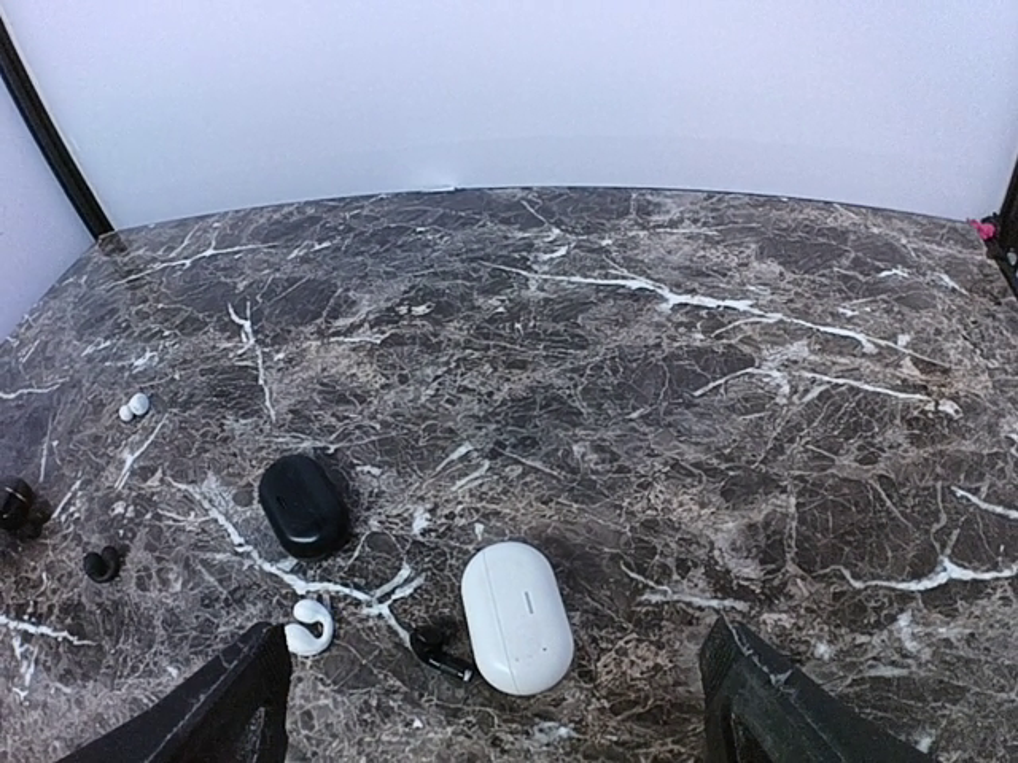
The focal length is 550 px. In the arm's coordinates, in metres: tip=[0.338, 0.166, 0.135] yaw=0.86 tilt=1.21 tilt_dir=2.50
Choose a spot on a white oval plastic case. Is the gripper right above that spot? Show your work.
White oval plastic case: at (520, 636)
Spot straight below the gripper: (551, 732)
Error right in the picture ≈ -0.009 m
Error up in the picture ≈ 0.036 m
Picture right, in the arm's axes = (cos(yaw), sin(yaw)) = (cos(0.86), sin(0.86)) = (0.652, 0.758)
Picture up, in the arm's axes = (-sin(yaw), cos(yaw)) = (-0.758, 0.652)
Move = error right × picture right + error up × picture up = -0.009 × (0.652, 0.758) + 0.036 × (-0.758, 0.652) = (-0.033, 0.017) m
Goal = tip + move = (0.338, 0.166) + (-0.033, 0.017) = (0.305, 0.183) m
Length of the move = √((-0.033)² + 0.017²) = 0.037 m
Lined up (within 0.02 m)? 0.037 ≥ 0.02, so no
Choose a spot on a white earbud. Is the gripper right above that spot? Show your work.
White earbud: at (309, 612)
Spot straight below the gripper: (551, 732)
Error right in the picture ≈ -0.110 m
Error up in the picture ≈ 0.053 m
Picture right, in the arm's axes = (cos(yaw), sin(yaw)) = (cos(0.86), sin(0.86)) = (0.652, 0.758)
Picture up, in the arm's axes = (-sin(yaw), cos(yaw)) = (-0.758, 0.652)
Move = error right × picture right + error up × picture up = -0.110 × (0.652, 0.758) + 0.053 × (-0.758, 0.652) = (-0.112, -0.049) m
Goal = tip + move = (0.338, 0.166) + (-0.112, -0.049) = (0.226, 0.117) m
Length of the move = √((-0.112)² + (-0.049)²) = 0.122 m
Lined up (within 0.02 m)? 0.122 ≥ 0.02, so no
